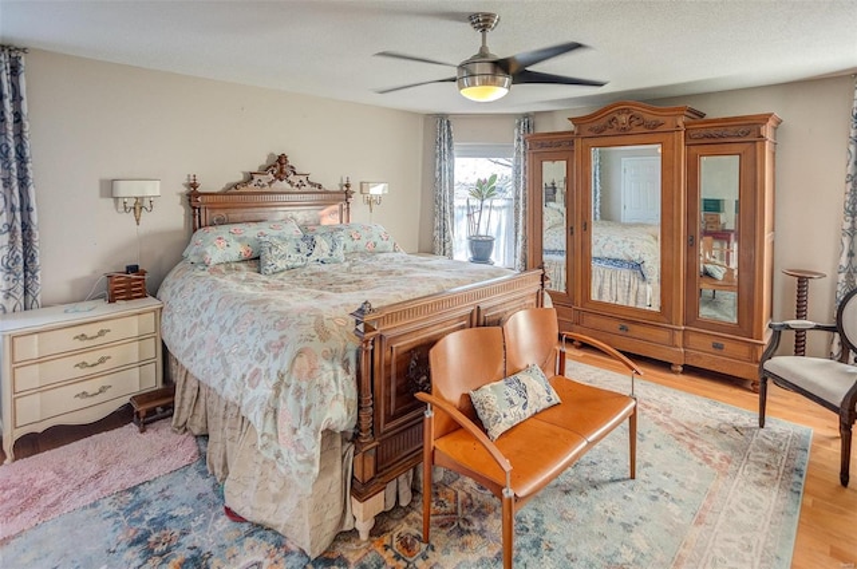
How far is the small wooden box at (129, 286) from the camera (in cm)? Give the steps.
Endpoints: (106, 286), (146, 286)
Real size: about 28.0 cm
Apparent size = 146 - 106 = 40 px
Focal length: about 490 px
Distance from the camera = focal length * real size / apparent size = 490 * 28.0 / 40 = 343.0 cm
